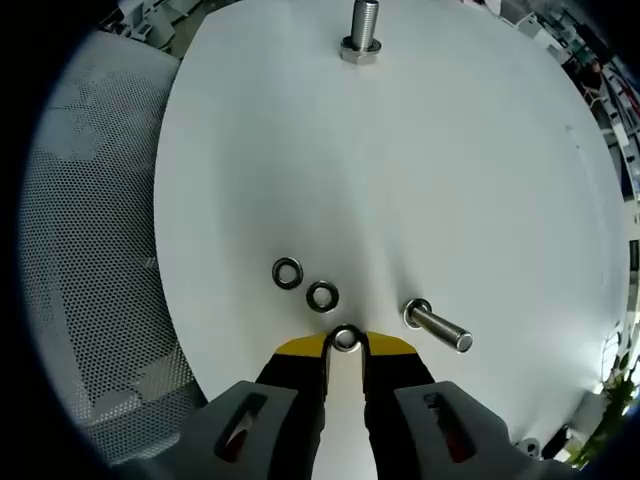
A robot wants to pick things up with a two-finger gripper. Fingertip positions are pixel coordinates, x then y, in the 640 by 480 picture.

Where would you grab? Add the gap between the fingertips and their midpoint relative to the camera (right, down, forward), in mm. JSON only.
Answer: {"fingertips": [[417, 351], [452, 298]], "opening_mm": 32, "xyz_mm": [50, 42, 92]}

